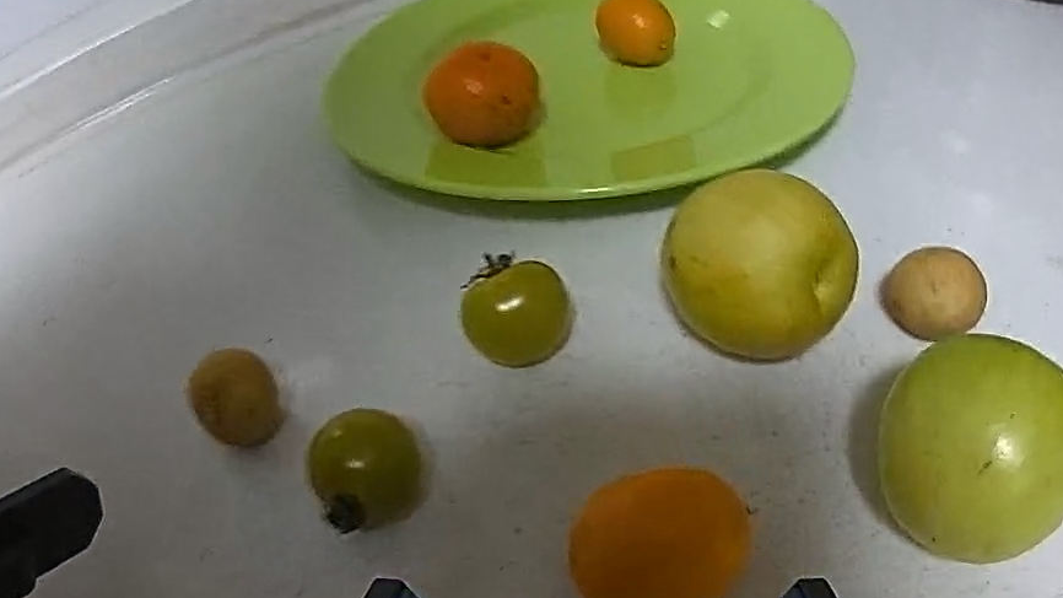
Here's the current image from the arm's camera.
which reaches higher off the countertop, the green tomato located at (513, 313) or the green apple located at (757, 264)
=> The green apple
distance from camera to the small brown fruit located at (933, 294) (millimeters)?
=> About 192 mm
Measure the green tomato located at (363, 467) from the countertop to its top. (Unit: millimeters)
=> About 24 mm
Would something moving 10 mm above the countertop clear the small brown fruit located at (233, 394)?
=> No
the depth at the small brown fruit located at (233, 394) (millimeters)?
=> About 188 mm
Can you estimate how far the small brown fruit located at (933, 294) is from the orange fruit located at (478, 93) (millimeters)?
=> About 166 mm
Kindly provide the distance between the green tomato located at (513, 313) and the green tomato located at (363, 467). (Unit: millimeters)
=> About 57 mm
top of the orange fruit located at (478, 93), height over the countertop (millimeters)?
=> About 41 mm
